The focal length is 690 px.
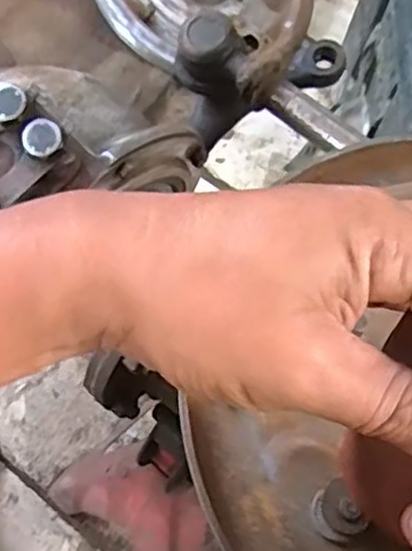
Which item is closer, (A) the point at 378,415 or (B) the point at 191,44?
(A) the point at 378,415

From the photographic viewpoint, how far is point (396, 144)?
0.41 m

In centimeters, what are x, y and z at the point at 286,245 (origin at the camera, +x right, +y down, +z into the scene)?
(2.1, -0.7, 18.5)

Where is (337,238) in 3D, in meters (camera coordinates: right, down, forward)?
(0.034, -0.009, 0.186)

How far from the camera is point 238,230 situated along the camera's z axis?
186 mm

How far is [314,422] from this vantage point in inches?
12.58

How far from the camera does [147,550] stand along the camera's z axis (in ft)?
1.85

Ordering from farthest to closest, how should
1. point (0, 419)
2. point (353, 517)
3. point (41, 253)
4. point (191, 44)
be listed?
1. point (0, 419)
2. point (191, 44)
3. point (353, 517)
4. point (41, 253)

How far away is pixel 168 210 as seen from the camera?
0.19 meters

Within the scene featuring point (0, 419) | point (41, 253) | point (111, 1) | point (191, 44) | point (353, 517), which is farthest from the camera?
point (111, 1)

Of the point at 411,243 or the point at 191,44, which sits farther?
the point at 191,44

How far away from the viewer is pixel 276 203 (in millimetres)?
190

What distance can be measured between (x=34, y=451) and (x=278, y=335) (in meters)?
0.54

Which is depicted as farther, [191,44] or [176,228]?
[191,44]

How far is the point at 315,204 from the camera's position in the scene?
0.624 ft

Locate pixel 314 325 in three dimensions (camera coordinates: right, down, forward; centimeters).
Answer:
(2.8, 1.4, 18.4)

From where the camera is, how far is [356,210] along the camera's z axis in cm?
18.9

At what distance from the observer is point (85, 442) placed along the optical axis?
670 mm

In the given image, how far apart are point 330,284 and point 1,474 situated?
54.7cm

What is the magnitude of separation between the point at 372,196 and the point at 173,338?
0.218ft

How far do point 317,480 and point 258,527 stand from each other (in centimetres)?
3.5

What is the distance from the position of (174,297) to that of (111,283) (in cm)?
1.7

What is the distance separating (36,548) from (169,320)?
519 mm
